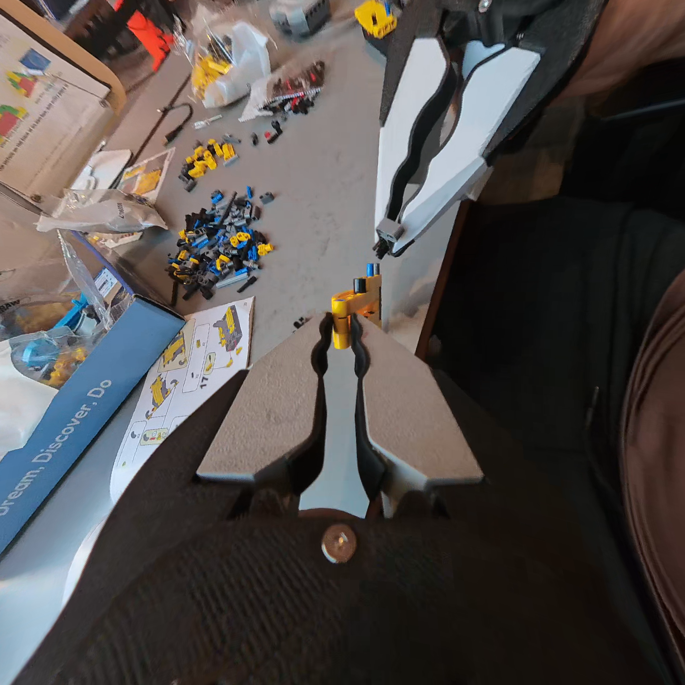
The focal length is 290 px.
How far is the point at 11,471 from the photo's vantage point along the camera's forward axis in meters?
0.247

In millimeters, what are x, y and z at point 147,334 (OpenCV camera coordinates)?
(-188, -8, 277)

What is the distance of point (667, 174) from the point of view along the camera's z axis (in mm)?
559

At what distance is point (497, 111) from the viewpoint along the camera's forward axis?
0.133 meters

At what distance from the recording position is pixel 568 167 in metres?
0.688

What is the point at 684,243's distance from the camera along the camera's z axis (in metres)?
0.237

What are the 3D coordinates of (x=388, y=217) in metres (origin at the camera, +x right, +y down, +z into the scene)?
(0.028, -0.075, 0.171)

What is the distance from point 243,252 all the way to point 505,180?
1063 mm

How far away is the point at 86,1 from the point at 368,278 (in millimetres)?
2191

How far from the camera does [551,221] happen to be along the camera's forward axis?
28.5cm

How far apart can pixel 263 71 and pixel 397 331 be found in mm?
486

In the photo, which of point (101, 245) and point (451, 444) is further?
point (101, 245)

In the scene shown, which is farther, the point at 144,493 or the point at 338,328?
the point at 338,328

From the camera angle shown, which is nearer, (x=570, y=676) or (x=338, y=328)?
(x=570, y=676)

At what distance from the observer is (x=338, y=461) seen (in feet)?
0.642

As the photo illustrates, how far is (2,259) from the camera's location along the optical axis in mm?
347

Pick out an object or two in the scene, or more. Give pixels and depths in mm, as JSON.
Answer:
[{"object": "grey connector", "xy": [390, 230], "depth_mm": 162}, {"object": "table", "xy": [326, 185], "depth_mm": 303}, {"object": "open instruction booklet", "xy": [192, 374], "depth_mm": 271}, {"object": "yellow beam assembly", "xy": [355, 304], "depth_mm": 148}]

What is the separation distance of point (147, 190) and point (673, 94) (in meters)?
0.608
